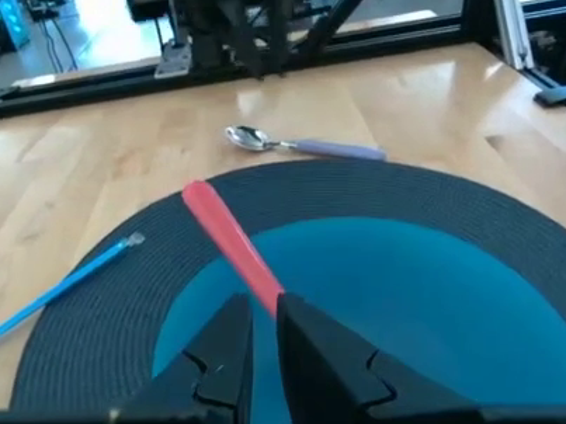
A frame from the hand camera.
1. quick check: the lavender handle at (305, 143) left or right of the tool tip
right
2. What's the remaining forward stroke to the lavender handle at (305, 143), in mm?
357 millimeters
